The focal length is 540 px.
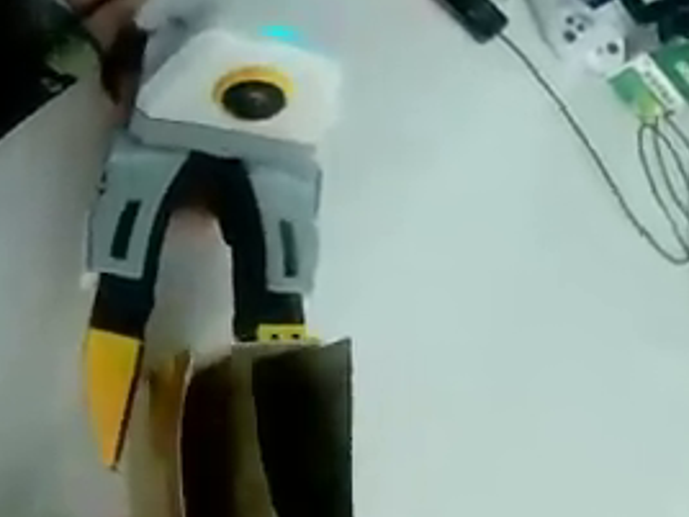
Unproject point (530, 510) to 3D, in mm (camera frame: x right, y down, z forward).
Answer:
(139, 175, 347)

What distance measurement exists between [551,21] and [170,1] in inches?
20.16

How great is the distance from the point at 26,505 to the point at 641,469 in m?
0.493

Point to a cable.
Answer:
(654,237)

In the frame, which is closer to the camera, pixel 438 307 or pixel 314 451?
pixel 314 451

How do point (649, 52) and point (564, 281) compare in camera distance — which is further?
point (649, 52)

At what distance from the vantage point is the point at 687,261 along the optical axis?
0.588 m

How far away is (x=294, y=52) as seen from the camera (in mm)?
178

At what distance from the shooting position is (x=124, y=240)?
19.2 cm

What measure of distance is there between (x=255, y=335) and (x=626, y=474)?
38.9cm

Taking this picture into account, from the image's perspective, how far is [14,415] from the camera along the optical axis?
21.7cm

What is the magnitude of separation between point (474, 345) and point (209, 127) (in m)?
0.242

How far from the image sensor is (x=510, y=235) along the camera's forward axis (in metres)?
0.419

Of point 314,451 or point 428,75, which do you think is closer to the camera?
point 314,451

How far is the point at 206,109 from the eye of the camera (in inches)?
7.61

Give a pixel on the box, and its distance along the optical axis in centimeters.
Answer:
(268, 484), 11.3 centimeters

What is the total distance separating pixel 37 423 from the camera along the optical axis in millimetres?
221

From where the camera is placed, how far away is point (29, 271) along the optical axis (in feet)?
0.798

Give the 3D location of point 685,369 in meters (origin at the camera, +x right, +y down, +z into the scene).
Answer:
(0.384, 0.103, 0.517)
